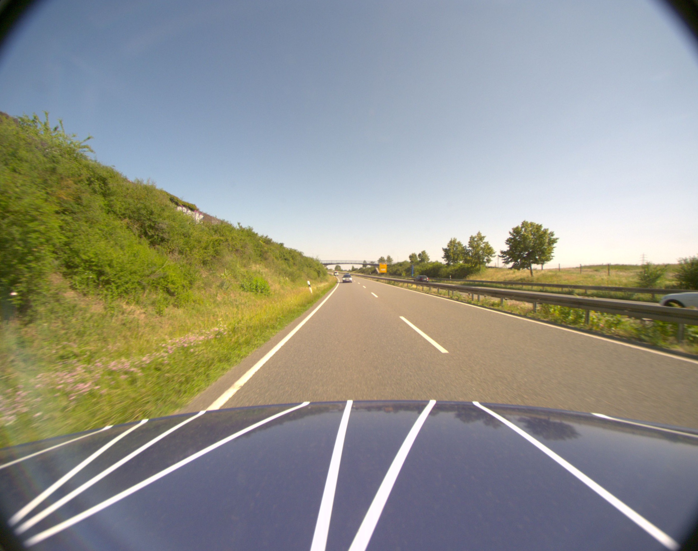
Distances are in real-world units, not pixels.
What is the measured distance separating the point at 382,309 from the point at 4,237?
11.0 metres

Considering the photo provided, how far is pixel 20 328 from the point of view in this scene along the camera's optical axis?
5.11 m

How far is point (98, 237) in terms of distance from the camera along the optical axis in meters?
8.62

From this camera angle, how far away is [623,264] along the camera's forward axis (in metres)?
60.3

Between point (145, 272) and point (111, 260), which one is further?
point (145, 272)

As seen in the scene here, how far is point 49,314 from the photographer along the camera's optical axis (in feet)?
18.5

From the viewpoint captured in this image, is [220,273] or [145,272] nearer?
[145,272]

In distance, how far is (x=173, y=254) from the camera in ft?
41.7

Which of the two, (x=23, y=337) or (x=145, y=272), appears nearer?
(x=23, y=337)

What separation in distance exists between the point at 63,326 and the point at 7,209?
2.76 metres

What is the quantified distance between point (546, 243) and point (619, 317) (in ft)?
92.5

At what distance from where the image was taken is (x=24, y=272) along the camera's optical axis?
4.94 meters

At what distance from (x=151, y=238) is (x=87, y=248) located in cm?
464

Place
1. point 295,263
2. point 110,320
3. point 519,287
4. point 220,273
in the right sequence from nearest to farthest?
point 110,320 < point 220,273 < point 519,287 < point 295,263

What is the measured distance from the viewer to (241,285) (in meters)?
16.1

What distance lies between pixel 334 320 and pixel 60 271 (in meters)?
8.31

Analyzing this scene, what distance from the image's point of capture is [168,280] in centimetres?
957

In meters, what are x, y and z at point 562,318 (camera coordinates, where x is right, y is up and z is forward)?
(7.31, -1.40, 8.47)

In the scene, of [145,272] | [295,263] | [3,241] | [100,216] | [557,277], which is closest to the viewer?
[3,241]

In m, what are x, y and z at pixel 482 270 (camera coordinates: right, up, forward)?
(24.18, 1.47, 44.87)

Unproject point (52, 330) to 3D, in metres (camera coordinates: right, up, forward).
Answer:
(-6.64, -1.16, 5.45)

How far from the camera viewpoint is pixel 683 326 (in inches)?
187

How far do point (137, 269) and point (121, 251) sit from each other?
2148 mm
